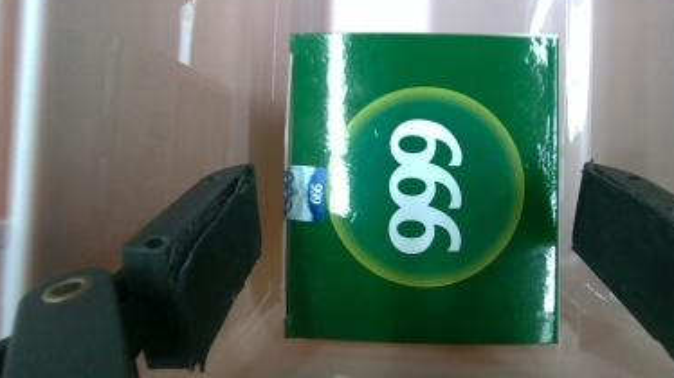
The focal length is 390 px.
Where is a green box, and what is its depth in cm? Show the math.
Position in the image: (422, 180)
Edges: (421, 35), (421, 342)
Size in pixels = 342 - 35 = 307 px
Real size: about 7.6 cm
Depth = focal length * real size / size in pixels = 390 * 7.6 / 307 = 9.7 cm
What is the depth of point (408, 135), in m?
0.11
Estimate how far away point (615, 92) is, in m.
0.18
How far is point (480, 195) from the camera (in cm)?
10.6
